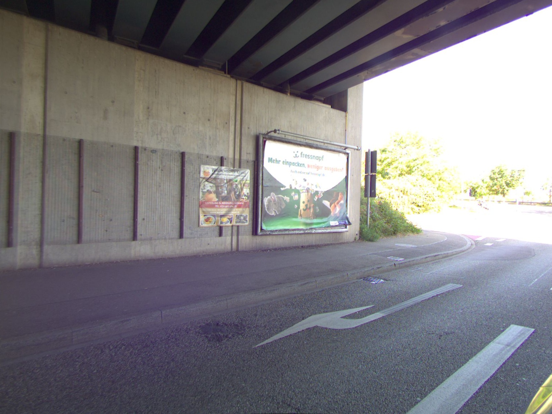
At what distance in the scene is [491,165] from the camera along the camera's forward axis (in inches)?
2392

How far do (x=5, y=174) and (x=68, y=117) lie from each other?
147 centimetres

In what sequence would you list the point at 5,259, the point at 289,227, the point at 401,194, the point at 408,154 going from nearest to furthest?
the point at 5,259 → the point at 289,227 → the point at 401,194 → the point at 408,154

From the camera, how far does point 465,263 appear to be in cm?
918

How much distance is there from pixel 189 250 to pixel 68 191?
2.84 m

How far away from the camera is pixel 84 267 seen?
6.66 meters

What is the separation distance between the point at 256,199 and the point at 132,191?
328 cm

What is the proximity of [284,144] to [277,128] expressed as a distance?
3.12 ft

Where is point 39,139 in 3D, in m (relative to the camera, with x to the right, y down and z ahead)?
(-4.43, -1.22, 6.58)

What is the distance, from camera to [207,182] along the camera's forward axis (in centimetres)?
867

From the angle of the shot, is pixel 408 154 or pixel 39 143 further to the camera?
pixel 408 154

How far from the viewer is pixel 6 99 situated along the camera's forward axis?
623cm

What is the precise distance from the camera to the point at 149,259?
25.4 ft

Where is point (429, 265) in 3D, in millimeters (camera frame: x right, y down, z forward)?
(4034, 1466, 8855)

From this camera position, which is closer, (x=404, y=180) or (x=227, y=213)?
(x=227, y=213)

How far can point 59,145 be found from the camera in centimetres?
673

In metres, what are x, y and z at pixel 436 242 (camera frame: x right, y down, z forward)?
(5.98, 1.27, 12.53)

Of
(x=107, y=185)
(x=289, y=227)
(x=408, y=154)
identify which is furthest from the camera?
(x=408, y=154)

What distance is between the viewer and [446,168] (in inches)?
2068

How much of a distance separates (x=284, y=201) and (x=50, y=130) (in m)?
5.82

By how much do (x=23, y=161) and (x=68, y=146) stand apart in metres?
0.77

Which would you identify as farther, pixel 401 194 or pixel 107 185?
pixel 401 194

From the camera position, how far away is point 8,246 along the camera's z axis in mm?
6291
